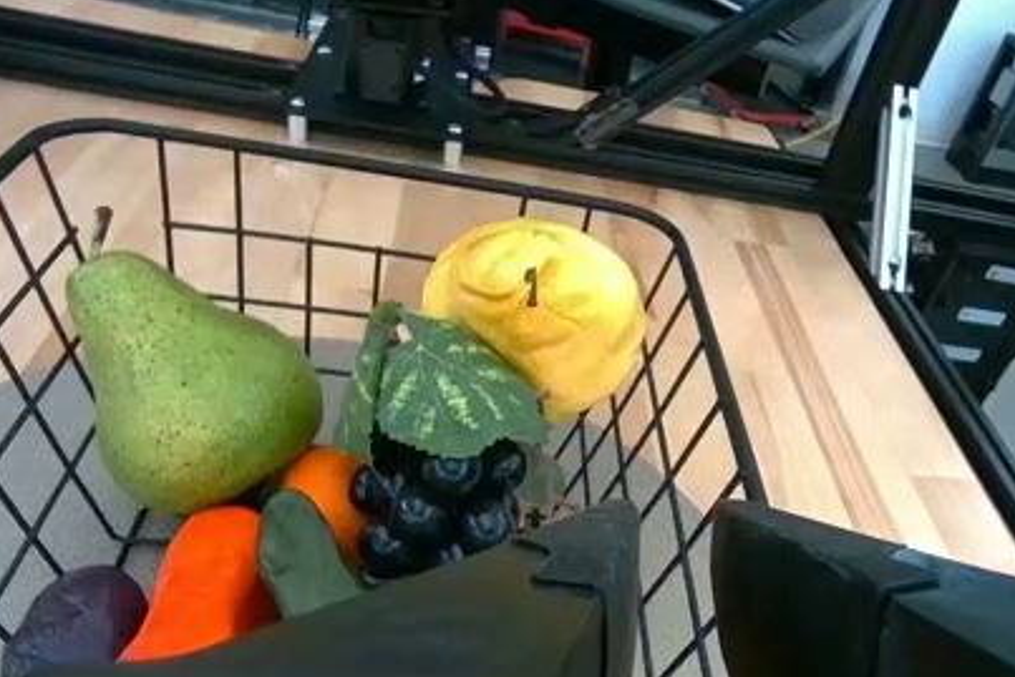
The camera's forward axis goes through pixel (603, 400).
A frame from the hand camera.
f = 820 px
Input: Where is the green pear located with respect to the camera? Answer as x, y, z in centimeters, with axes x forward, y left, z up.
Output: (24.9, 12.2, 0.1)
